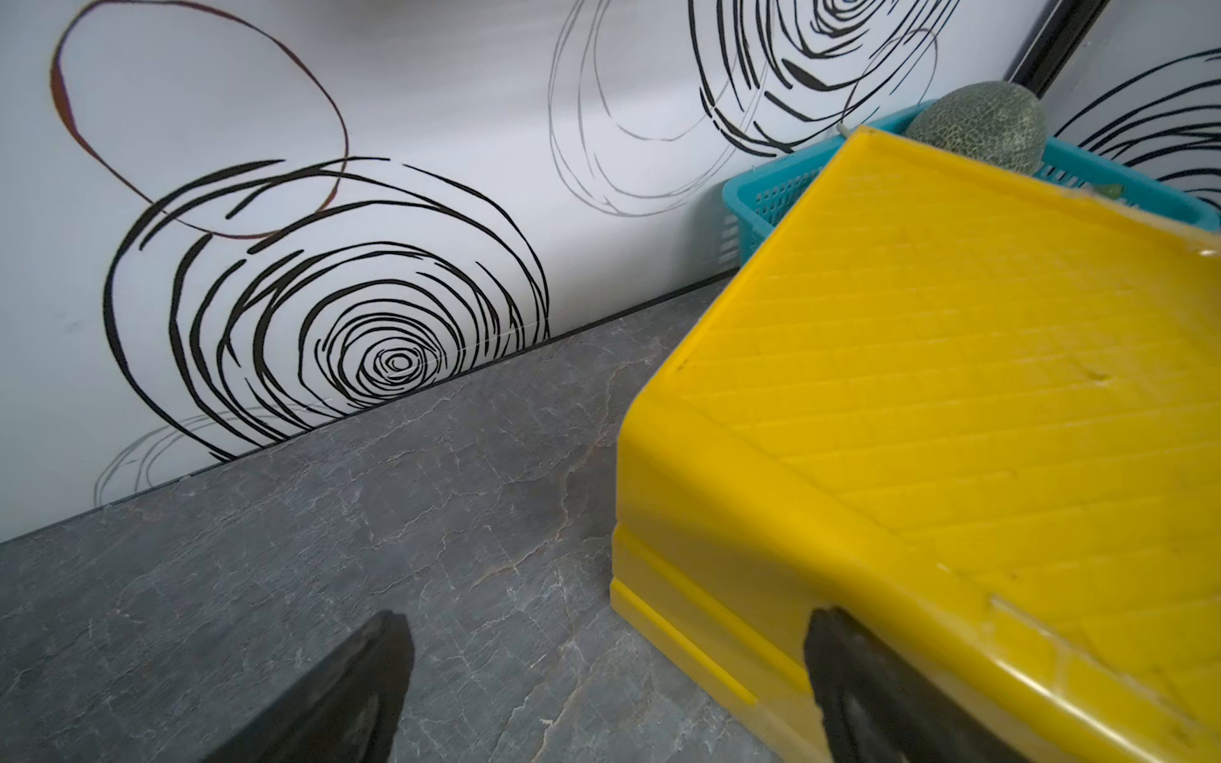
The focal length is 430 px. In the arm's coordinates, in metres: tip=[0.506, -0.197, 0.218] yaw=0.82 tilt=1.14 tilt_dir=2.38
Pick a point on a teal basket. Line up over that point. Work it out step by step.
Teal basket: at (752, 198)
Where the gripper would land: (600, 702)
Error right in the image ≈ 0.143 m
Error up in the image ≈ 0.359 m
Image right, in the arm's axes = (cos(yaw), sin(yaw)) = (cos(0.82), sin(0.82)) = (0.682, 0.731)
Image up, in the arm's axes = (-sin(yaw), cos(yaw)) = (-0.731, 0.682)
Move = error right × image right + error up × image up = 0.143 × (0.682, 0.731) + 0.359 × (-0.731, 0.682) = (-0.165, 0.349) m
Target = tip + move = (0.506, -0.197) + (-0.165, 0.349) = (0.341, 0.152) m
Distance to move = √((-0.165)² + 0.349²) = 0.386 m
Lined up before moving (within 0.02 m)? 0.386 ≥ 0.02, so no
